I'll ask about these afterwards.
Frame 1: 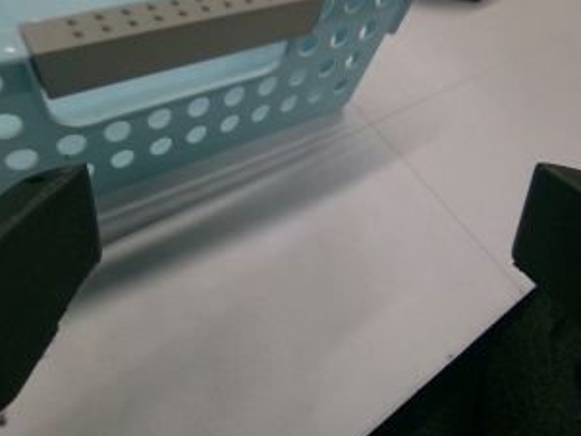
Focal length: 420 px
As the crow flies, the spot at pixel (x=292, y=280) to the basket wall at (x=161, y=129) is 0.076 meters.
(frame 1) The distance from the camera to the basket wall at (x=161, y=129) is 0.152 meters.
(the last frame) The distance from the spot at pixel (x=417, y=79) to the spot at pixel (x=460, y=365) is 0.158 meters.
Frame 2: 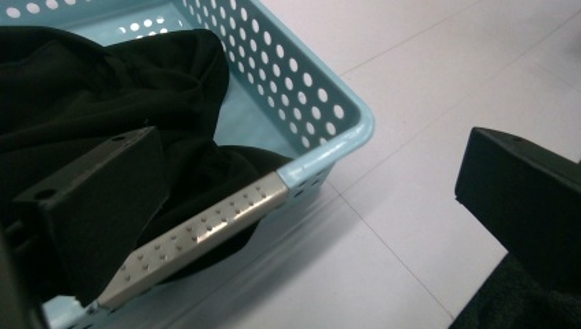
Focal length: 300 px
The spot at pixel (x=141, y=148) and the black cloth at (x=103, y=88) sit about 0.184 meters from each other.
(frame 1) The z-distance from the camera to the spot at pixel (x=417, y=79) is 0.244 meters.
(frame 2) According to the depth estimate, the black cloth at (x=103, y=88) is 0.220 meters from the camera.
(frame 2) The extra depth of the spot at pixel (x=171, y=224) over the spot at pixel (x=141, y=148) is 0.045 meters.
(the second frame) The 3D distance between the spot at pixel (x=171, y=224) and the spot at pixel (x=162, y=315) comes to 0.085 meters.
